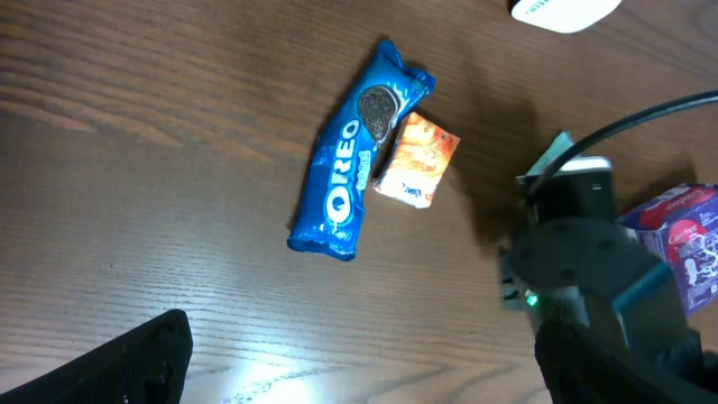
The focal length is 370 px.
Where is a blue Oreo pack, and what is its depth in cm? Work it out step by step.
Position in the image: (393, 85)
Endpoints: (311, 251), (401, 59)
Apparent span = sqrt((401 - 311)^2 + (251 - 59)^2) = 212 px
Physical span ≈ 18.6 cm
Depth = focal length * physical span / apparent span = 370 * 18.6 / 212 = 32.5 cm
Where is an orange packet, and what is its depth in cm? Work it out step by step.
Position in the image: (424, 146)
Endpoints: (398, 199), (435, 124)
Apparent span = sqrt((435 - 398)^2 + (199 - 124)^2) = 84 px
Physical span ≈ 7.2 cm
Depth = focal length * physical span / apparent span = 370 * 7.2 / 84 = 31.7 cm
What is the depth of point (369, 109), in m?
0.298
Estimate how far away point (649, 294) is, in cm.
16.3
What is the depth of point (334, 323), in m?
0.342
